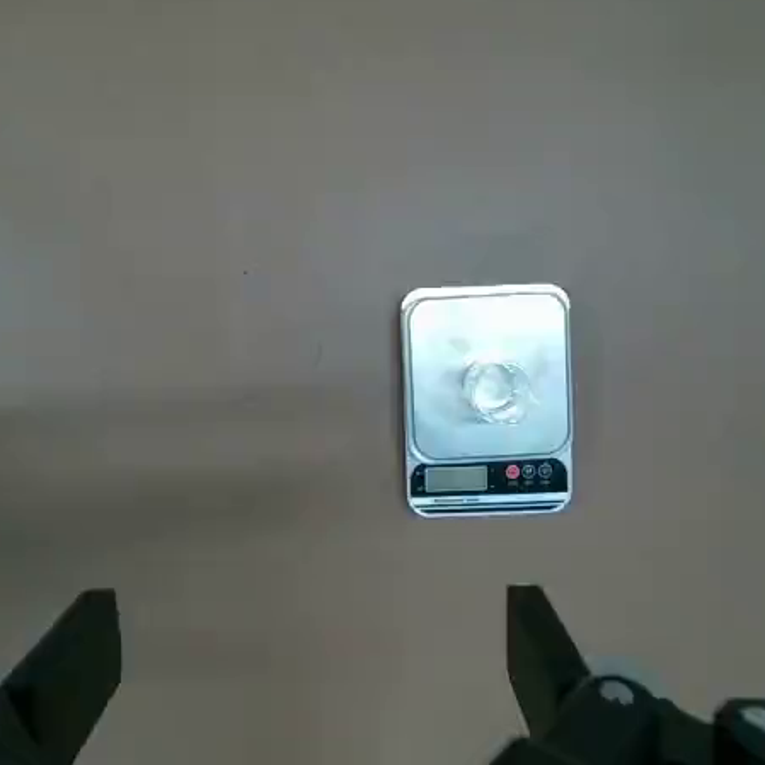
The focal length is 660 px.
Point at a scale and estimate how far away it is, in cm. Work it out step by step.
Location: (442, 431)
Edges: (483, 287), (491, 513)
Size in pixels = sqrt((491 - 483)^2 + (513 - 287)^2) = 226 px
True size: about 20.4 cm
Distance = focal length * true size / size in pixels = 660 * 20.4 / 226 = 59.6 cm
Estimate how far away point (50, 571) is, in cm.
61.5
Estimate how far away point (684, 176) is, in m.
0.586
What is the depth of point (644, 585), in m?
0.611
